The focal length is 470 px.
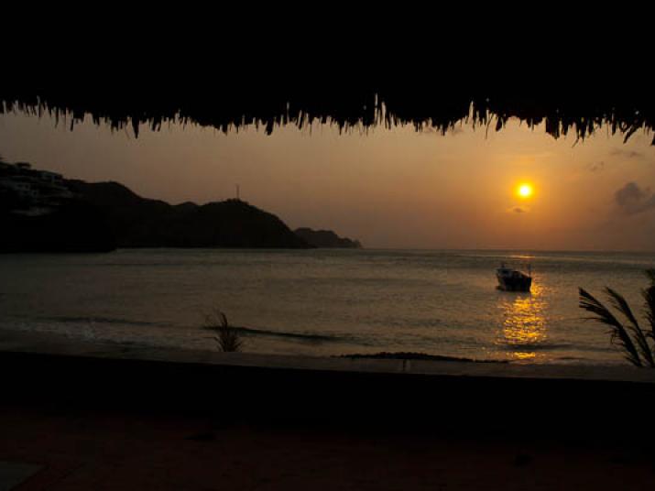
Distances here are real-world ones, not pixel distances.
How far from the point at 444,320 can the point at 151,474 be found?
18680 millimetres

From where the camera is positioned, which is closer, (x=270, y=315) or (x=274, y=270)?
(x=270, y=315)

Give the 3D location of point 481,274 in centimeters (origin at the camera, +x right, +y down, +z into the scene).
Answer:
(1747, 331, 5364)

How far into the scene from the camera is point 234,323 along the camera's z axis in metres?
18.0

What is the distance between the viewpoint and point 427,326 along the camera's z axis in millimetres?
17683

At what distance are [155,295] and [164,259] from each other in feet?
176

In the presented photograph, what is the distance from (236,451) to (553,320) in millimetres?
20311

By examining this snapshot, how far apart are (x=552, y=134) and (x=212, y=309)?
1943 centimetres

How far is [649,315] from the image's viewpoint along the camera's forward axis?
4791 mm

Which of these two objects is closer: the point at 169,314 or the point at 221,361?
the point at 221,361

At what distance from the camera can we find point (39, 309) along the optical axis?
19784mm

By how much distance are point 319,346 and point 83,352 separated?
11261mm

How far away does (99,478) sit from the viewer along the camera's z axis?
5.70ft

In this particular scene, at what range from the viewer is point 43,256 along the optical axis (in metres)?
65.8

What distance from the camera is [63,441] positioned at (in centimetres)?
209

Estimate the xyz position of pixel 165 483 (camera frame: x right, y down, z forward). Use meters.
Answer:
(-0.61, 0.89, 1.73)

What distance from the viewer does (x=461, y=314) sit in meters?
21.2

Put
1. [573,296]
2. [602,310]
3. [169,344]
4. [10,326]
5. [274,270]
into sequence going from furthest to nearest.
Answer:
[274,270] > [573,296] > [10,326] > [169,344] > [602,310]

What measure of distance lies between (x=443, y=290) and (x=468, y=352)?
65.3ft

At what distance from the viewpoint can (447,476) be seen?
186 cm

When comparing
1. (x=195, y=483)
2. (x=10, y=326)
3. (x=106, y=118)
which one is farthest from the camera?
(x=10, y=326)

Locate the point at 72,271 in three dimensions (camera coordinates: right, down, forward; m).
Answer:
(-23.59, 2.44, 42.70)

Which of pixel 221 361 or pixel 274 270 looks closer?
pixel 221 361
